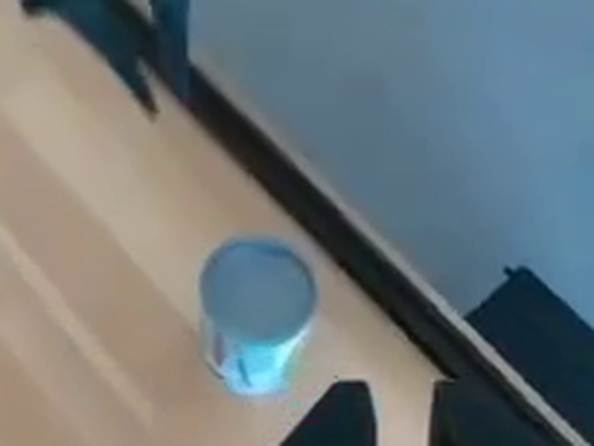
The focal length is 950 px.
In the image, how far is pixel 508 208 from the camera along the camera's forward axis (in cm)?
169.4

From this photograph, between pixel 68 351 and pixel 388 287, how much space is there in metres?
0.201

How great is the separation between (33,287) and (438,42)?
1.422 m

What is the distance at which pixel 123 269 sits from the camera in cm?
59.6

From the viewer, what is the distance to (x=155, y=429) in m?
0.546

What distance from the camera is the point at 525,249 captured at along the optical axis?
1.655 m

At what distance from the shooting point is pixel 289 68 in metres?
1.800

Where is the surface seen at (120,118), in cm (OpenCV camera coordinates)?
(-12.2, -7.2, 65.3)

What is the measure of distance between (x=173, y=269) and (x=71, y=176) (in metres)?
0.097

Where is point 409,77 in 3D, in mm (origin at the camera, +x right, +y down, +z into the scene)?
(213, -276, 1821)

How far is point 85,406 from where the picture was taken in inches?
21.57

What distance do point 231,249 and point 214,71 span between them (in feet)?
0.615

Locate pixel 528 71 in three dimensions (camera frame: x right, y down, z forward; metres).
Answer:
(0.451, -0.294, 1.865)

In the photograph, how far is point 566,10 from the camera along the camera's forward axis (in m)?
1.959

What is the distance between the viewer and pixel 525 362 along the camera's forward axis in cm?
99.0

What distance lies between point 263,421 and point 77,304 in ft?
0.447

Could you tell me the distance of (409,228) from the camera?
1.647m

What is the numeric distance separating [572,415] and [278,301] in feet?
1.863
